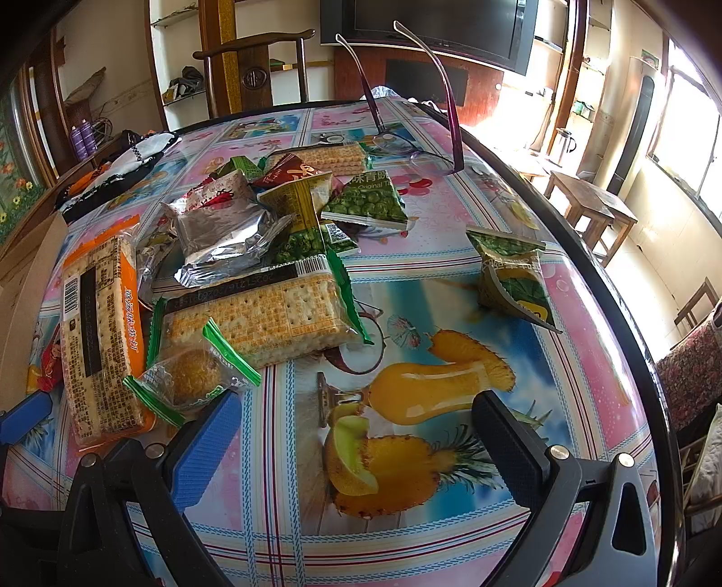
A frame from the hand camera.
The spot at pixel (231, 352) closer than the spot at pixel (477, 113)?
yes
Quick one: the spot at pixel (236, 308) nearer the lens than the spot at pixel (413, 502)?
no
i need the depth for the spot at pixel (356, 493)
0.093 meters
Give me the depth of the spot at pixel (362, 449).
0.104 meters
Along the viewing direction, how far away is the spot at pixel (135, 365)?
0.099 meters
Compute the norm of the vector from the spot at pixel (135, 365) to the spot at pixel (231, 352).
0.058 meters
